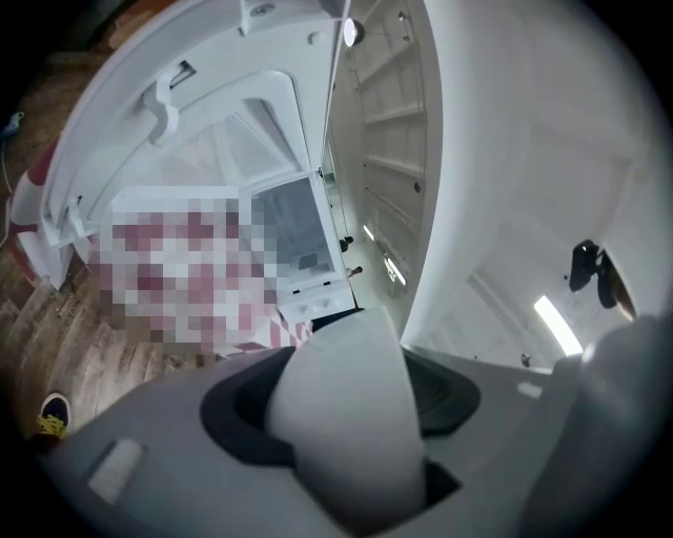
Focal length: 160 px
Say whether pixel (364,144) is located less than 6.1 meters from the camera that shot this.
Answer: yes
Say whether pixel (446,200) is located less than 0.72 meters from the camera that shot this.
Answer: no
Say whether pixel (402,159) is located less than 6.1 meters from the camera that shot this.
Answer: yes
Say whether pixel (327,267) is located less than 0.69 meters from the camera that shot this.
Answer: yes
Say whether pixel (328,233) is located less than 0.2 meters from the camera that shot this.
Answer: no
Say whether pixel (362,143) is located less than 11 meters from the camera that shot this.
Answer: yes
